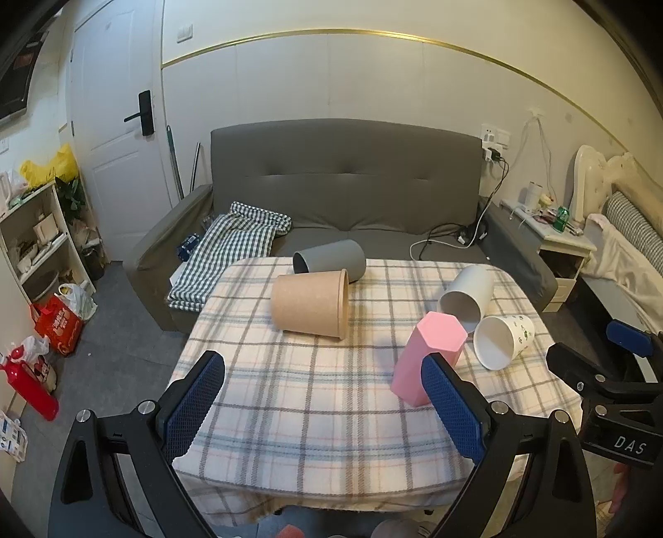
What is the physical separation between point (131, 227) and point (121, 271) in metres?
0.343

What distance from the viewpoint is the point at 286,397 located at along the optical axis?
0.264 m

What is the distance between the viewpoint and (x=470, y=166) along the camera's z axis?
2.775 ft

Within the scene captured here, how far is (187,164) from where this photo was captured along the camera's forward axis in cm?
103.3

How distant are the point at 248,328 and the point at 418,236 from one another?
839 mm

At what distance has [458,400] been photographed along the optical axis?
0.238ft

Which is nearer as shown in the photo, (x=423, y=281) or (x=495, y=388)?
(x=495, y=388)

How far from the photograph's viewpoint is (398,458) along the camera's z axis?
20.2 cm

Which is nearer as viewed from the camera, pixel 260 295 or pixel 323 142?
pixel 260 295

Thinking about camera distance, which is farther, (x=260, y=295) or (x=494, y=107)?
(x=494, y=107)

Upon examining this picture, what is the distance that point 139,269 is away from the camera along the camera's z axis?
64.2cm

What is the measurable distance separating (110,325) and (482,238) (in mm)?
1856

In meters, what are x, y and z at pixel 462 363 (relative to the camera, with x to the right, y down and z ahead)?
(0.187, 0.107, 0.291)

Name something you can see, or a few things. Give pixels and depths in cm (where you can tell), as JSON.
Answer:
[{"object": "tan cup", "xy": [311, 304], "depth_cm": 29.2}, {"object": "shelf", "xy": [37, 240]}, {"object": "grey sofa", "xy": [352, 198], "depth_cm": 96.8}, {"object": "checked cloth", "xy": [232, 248], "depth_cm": 81.4}, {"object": "plain white cup", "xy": [468, 298]}, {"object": "grey cup", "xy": [332, 258], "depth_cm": 37.8}]

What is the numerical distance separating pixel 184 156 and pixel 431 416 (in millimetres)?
1351

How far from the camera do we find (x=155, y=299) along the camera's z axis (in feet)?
2.378

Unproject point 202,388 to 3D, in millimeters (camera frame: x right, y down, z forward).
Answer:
(-45, 40, 84)

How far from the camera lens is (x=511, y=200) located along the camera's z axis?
1.009 m
